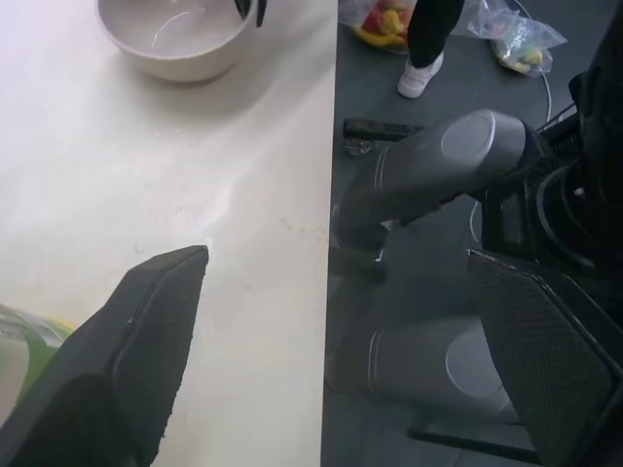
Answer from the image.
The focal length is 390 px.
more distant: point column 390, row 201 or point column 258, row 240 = point column 390, row 201
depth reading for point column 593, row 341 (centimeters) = 6
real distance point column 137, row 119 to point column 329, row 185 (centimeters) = 17
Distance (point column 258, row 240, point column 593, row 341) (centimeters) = 25
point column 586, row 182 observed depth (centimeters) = 32
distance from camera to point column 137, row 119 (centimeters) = 33
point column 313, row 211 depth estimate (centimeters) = 31
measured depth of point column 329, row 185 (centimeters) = 32
